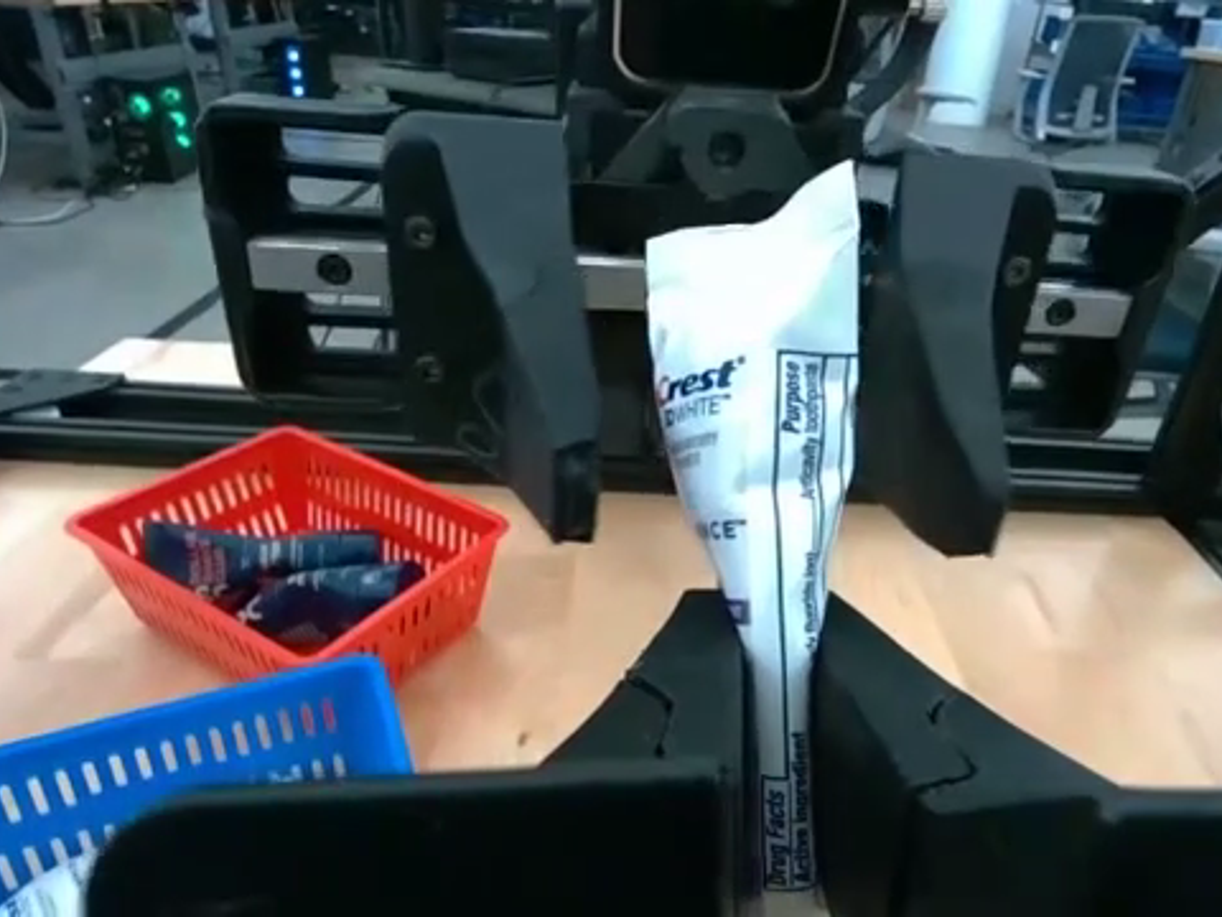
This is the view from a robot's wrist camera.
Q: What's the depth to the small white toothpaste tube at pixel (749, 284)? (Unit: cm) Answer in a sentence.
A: That's 9.3 centimetres.
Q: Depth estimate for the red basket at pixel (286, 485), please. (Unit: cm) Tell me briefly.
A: Estimated at 42.0 centimetres.
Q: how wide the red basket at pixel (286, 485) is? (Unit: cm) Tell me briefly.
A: Just about 15.8 centimetres.
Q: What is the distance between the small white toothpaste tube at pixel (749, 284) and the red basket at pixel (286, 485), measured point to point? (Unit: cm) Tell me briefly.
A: 39.1 centimetres
